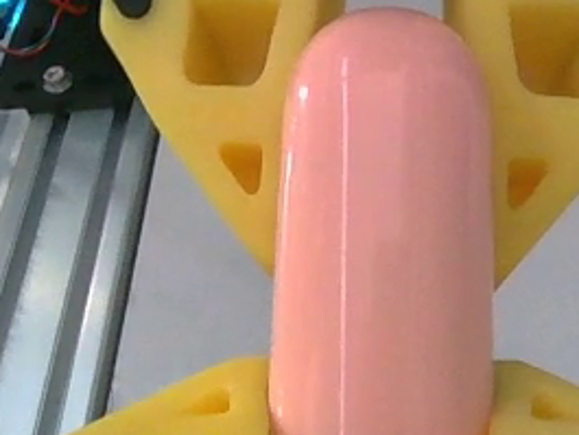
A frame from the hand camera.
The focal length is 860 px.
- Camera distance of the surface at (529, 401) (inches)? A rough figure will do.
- Roughly 3 in
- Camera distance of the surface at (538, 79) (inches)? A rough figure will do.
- Roughly 4 in
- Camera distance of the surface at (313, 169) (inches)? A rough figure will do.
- Roughly 3 in
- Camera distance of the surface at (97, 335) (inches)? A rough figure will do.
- Roughly 13 in
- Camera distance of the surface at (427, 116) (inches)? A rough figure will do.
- Roughly 3 in
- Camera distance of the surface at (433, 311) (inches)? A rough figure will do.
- Roughly 3 in
